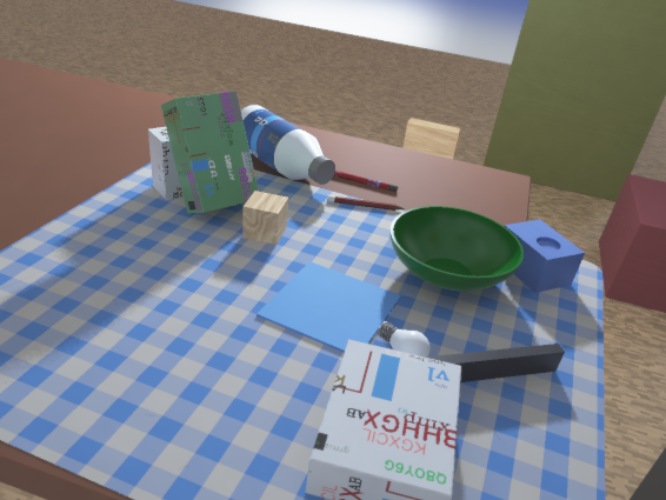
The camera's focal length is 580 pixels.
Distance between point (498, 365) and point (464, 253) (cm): 16.8
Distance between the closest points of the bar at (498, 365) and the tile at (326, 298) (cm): 5.0
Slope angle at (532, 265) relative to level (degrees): 90
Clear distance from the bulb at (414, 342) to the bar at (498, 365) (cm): 0.5
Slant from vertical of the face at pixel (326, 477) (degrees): 0
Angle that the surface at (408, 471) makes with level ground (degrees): 0
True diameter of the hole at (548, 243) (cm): 2.3
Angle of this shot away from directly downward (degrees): 57
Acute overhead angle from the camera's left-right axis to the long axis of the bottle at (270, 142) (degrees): 49
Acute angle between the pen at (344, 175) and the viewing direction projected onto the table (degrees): 74
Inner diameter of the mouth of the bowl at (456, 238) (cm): 12.0
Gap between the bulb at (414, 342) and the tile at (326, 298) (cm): 0.8
